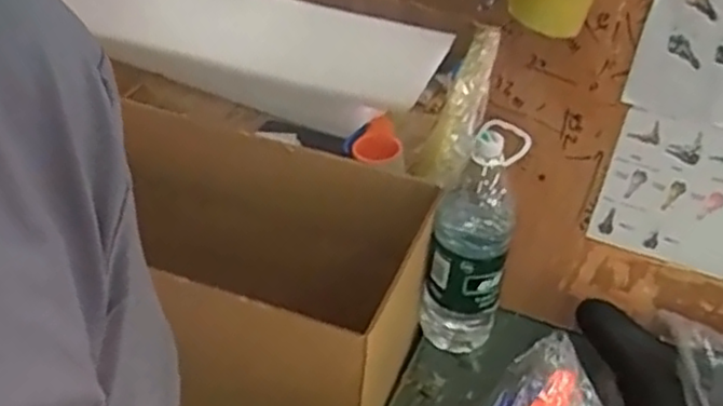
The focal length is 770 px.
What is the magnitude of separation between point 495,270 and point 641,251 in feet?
0.60

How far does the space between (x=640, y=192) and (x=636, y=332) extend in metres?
0.18

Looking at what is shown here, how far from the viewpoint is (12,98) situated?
23.2cm

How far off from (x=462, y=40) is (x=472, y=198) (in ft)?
1.69

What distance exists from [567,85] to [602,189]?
5.59 inches

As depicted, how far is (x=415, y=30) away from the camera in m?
1.28

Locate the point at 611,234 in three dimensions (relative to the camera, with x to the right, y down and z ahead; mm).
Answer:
(314, 40, 970)

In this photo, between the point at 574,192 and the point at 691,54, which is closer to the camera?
the point at 691,54

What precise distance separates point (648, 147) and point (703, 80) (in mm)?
101

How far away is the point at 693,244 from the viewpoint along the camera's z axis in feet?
3.02

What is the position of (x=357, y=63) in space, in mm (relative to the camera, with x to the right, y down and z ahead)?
(-7, -257, 1418)

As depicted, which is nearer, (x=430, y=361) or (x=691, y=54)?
(x=691, y=54)

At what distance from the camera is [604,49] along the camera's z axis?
84.9 centimetres

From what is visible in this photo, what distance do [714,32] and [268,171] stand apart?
0.62 metres

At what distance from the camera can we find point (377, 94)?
140.7 centimetres

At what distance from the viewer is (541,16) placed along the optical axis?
2.555ft

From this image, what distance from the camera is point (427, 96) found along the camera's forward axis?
4.443 ft

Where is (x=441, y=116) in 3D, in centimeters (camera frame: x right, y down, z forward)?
(13.6, -14.7, 130.8)

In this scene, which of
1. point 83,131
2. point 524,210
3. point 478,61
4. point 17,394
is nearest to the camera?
point 17,394

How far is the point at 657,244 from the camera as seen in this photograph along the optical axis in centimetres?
94.1

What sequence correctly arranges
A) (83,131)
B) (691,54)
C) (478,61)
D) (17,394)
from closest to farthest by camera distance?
1. (17,394)
2. (83,131)
3. (691,54)
4. (478,61)

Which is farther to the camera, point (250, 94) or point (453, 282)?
point (250, 94)

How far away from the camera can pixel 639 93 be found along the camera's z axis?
2.782 ft
